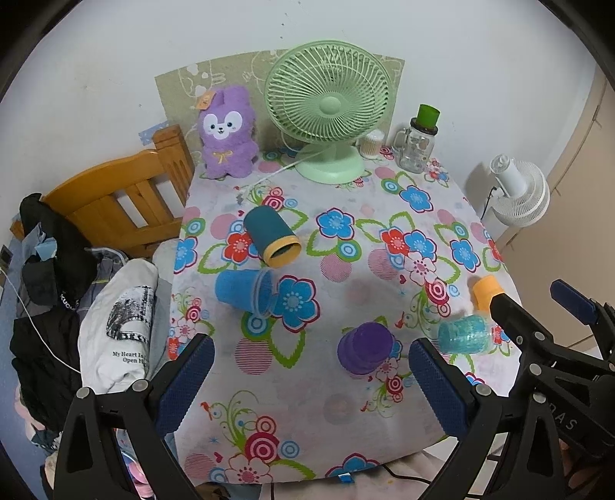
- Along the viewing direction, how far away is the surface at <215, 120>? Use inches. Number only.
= 16.4
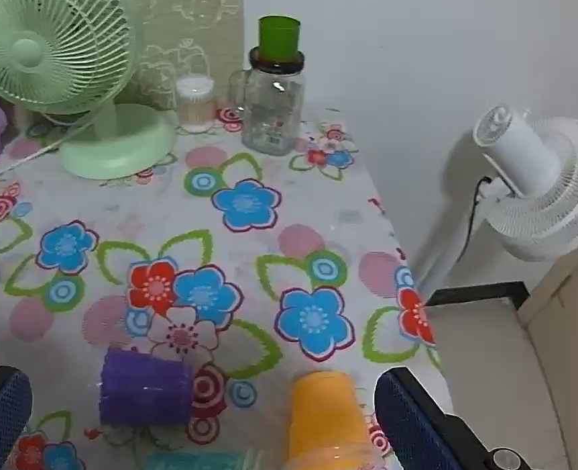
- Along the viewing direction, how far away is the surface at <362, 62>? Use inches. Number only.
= 25.5
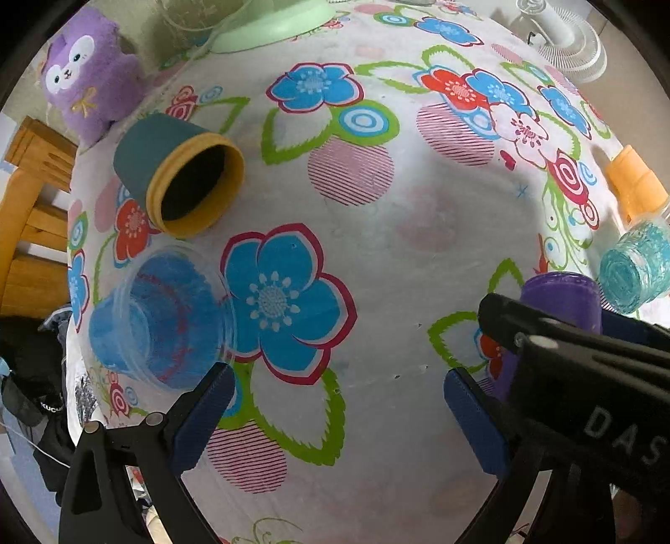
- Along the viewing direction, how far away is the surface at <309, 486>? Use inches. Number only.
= 5.1
